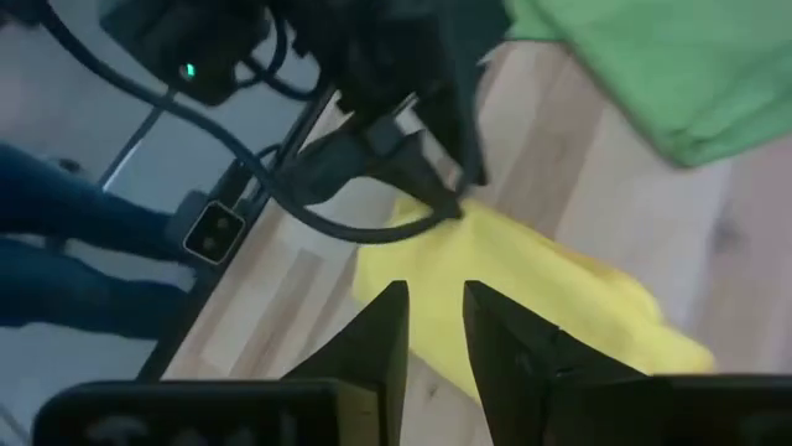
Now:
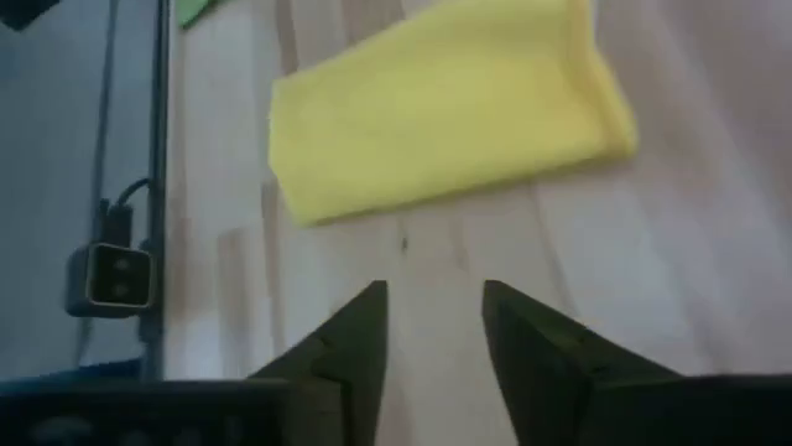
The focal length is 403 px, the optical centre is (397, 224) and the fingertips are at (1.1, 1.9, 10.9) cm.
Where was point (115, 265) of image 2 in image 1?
[217, 222]
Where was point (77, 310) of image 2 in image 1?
[170, 245]
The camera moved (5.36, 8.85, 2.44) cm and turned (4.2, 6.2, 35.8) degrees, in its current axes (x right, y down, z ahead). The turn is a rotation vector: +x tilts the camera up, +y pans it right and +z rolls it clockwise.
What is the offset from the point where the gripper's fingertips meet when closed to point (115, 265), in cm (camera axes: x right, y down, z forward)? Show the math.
Match in image 1: (217, 222)
Lens distortion: small
Corrected for the turn = (217, 222) rotated by (-4.2, -6.2, -35.8) degrees = (207, 377)
Shift in y = 377 - 265 = 112 px
Pixels from centre = 377 - 224 = 153 px
Depth = (focal length * move down - pixels from centre * move ahead) / shift = (403 * 8.85 - 153 * 2.44) / 112 = (3566.55 - 373.32) / 112 = 3193.23 / 112 = 28.5 cm
Right of the camera ≈ -20.2 cm
Down from the camera ≈ 2.9 cm
From the fingertips = (right, down, depth) - fingertips = (-20.2, 2.9, 28.5) - (1.1, 1.9, 10.9) = (-21.3, 1.0, 17.6) cm
Between the fingers? no
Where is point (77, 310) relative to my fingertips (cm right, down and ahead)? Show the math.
Match in image 1: (170, 245)
Lens distortion: small
Corrected for the turn = (170, 245) rotated by (-4.2, -6.2, -35.8) degrees = (177, 430)
Shift in y = 430 - 310 = 120 px
Pixels from centre = 430 - 224 = 206 px
Depth = (focal length * move down - pixels from centre * move ahead) / shift = (403 * 8.85 - 206 * 2.44) / 120 = (3566.55 - 502.64) / 120 = 3063.91 / 120 = 25.5 cm
Right of the camera ≈ -20.5 cm
Down from the camera ≈ 5.5 cm
From the fingertips = (right, down, depth) - fingertips = (-20.5, 5.5, 25.5) - (1.1, 1.9, 10.9) = (-21.6, 3.6, 14.6) cm
Between the fingers? no
